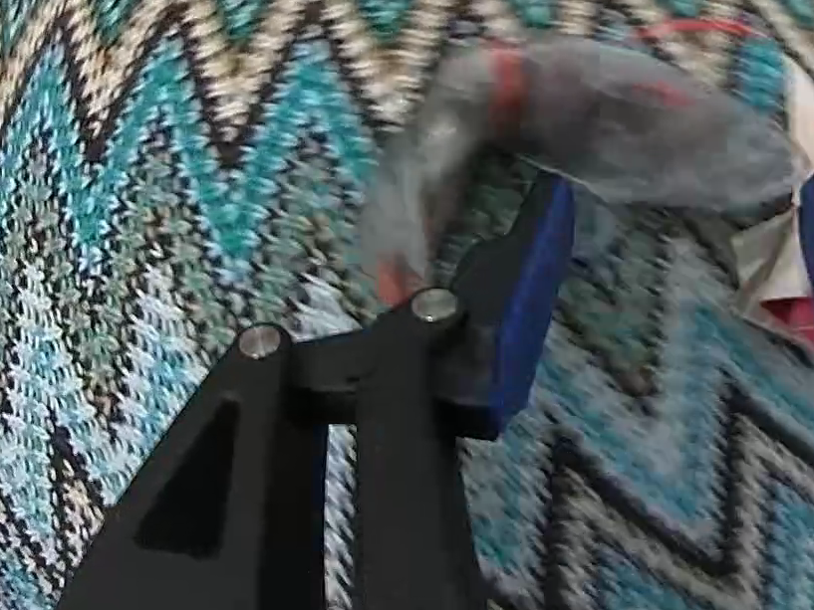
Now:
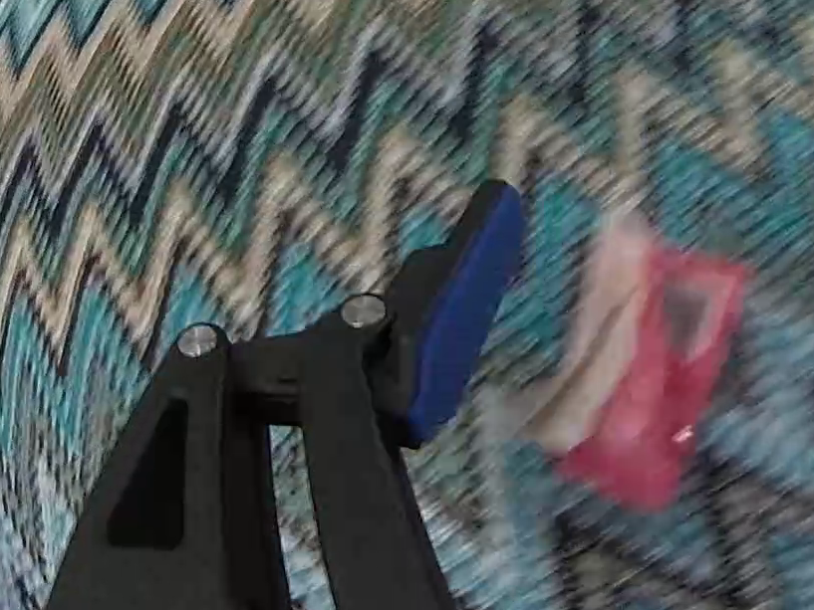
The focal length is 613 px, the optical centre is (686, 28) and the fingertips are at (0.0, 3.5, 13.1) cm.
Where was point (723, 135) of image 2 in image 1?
out of view
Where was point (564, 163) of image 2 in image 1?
[772, 17]
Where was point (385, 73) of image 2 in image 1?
out of view
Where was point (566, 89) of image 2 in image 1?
out of view
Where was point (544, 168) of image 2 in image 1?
[756, 14]
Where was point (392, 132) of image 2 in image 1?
out of view
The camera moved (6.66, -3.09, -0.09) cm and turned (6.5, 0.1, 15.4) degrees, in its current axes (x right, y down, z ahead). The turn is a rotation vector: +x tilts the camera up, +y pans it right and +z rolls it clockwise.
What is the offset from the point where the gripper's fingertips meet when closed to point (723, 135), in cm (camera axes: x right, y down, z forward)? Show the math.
In image 1: out of view, so can't triangulate
Estimated depth ≈ 21.0 cm
Right of the camera = (x − centre x) × depth ÷ focal length = (723 − 686) × 21.0 ÷ 613 = 1.3 cm
Down from the camera = (y − centre y) × depth ÷ focal length = (135 − 28) × 21.0 ÷ 613 = 3.7 cm
Offset = (right, down, depth) − fingertips = (1.3, 3.7, 21.0) − (0.0, 3.5, 13.1) = (1.3, 0.2, 7.9) cm
Between the fingers? no
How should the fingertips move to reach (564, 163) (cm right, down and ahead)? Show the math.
In image 1: (772, 17)
Lens distortion: small
Corrected for the turn = (772, 17) rotated by (-6.5, -0.1, -15.4) degrees = (774, 63)
Parallax in x = 774 − 564 = 210 px
Pixels from centre = 774 − 686 = 88 px
Depth = (focal length × move right − pixels from centre × move ahead) ÷ parallax = (613 × 6.66 − 88 × (-0.09)) ÷ 210 = (4082.58 − (-7.92)) ÷ 210 = 4090.5 ÷ 210 = 19.5 cm
Right of the camera ≈ -4.0 cm
Down from the camera ≈ 4.5 cm
Offset = (right, down, depth) − fingertips = (-4.0, 4.5, 19.5) − (0.0, 3.5, 13.1) = (-4.0, 1.0, 6.4) cm
Between the fingers? no
